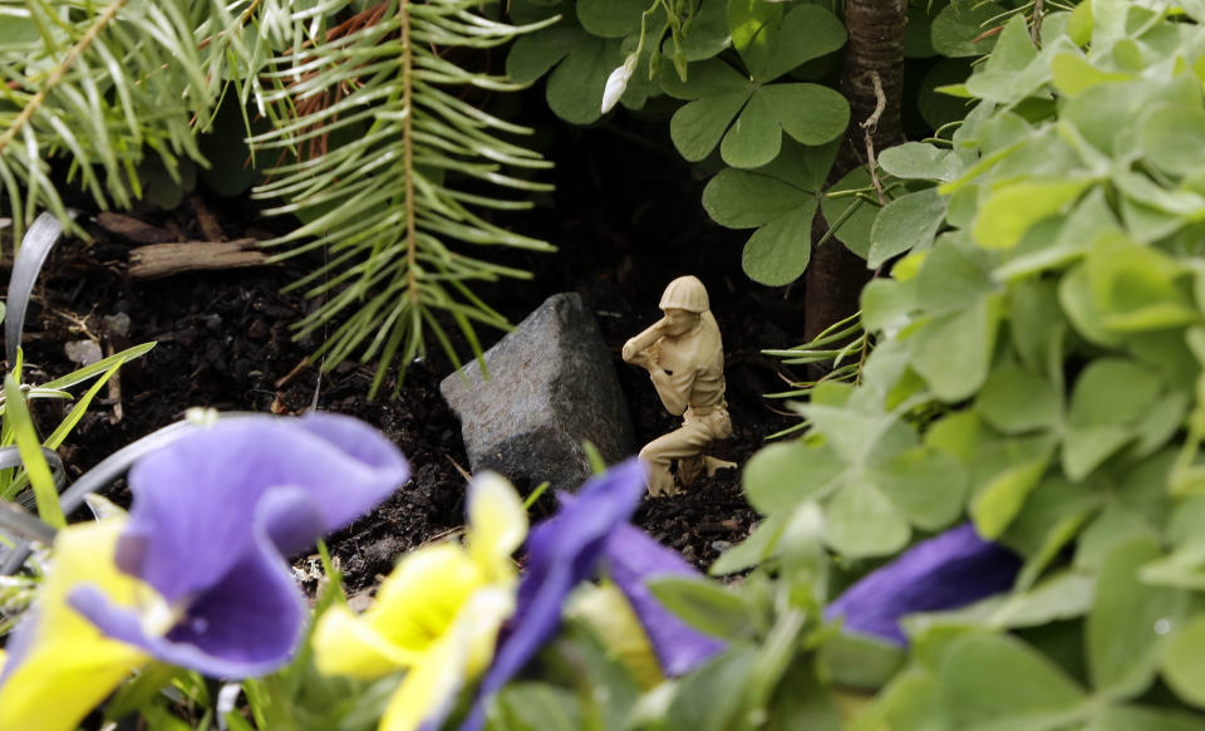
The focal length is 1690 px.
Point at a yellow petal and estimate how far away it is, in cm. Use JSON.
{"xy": [398, 614], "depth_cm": 23.1}
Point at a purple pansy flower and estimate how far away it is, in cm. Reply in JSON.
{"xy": [239, 534], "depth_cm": 23.2}
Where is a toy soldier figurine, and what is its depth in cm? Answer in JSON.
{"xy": [683, 384], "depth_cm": 39.4}
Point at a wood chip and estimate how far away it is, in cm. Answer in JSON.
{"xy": [193, 258], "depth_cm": 46.3}
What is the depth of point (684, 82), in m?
0.391
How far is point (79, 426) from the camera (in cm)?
42.0
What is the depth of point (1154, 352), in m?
0.229
